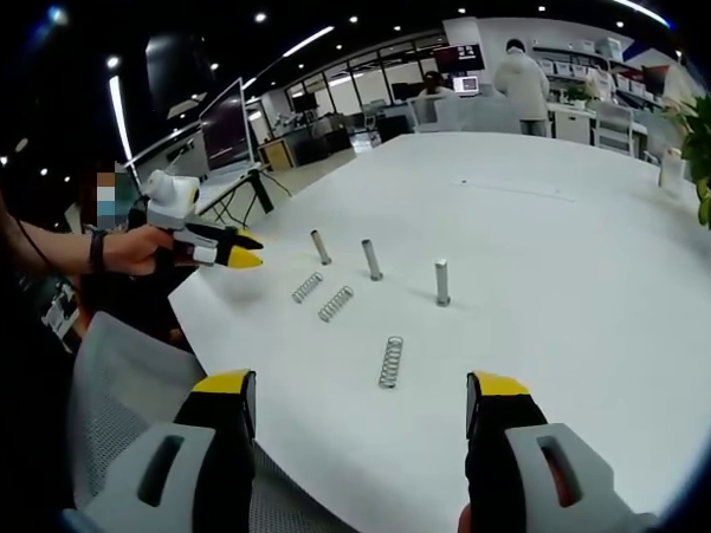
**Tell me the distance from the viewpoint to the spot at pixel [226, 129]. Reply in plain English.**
The spot at pixel [226, 129] is at a depth of 557 mm.

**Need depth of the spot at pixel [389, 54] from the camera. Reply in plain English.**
From where the picture was taken, the spot at pixel [389, 54] is about 4214 mm away.

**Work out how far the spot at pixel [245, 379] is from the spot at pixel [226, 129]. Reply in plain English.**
The 3D distance between the spot at pixel [245, 379] and the spot at pixel [226, 129] comes to 717 mm.

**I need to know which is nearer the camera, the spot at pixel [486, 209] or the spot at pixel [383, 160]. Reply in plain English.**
Between the spot at pixel [486, 209] and the spot at pixel [383, 160], the one closer to the camera is the spot at pixel [486, 209].

